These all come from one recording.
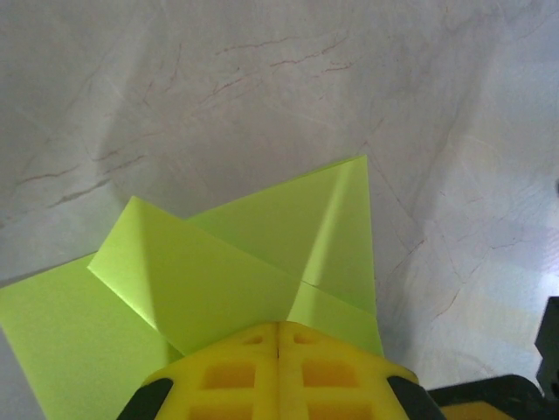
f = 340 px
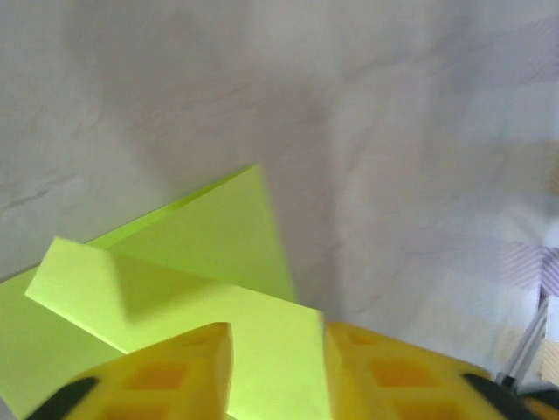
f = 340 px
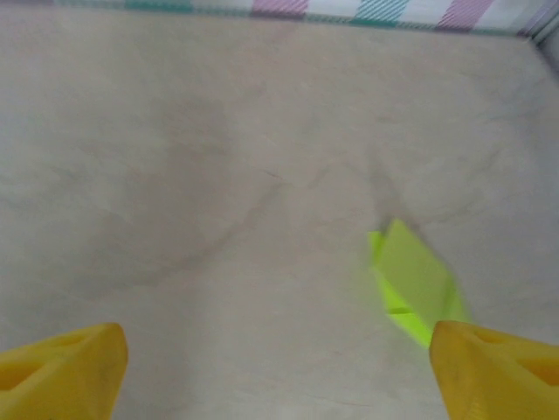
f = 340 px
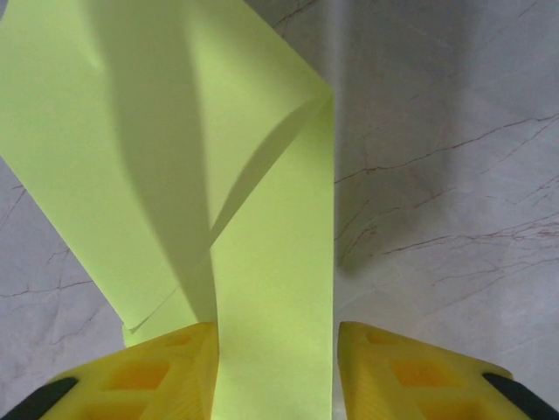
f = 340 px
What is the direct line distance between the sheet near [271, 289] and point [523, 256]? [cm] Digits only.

7

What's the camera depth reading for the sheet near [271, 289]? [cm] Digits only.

10

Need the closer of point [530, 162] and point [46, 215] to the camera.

point [530, 162]

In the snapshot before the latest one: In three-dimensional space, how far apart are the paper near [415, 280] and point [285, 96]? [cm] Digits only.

27

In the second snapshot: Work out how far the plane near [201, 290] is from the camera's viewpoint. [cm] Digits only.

11

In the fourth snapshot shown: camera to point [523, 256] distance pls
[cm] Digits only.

9

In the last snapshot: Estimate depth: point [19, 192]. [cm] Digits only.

13

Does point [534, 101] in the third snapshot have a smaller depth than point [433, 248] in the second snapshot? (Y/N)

N.

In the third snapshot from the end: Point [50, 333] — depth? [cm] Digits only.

9

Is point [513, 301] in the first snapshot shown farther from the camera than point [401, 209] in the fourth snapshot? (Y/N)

Y.

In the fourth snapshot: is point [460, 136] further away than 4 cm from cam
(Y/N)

Y.

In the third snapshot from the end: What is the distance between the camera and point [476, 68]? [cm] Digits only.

26

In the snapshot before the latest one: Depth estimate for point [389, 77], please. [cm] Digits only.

51

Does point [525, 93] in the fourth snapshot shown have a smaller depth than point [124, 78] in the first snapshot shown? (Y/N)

N.

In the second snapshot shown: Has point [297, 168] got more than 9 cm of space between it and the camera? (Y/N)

Y.

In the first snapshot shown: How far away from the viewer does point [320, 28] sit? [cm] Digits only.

9

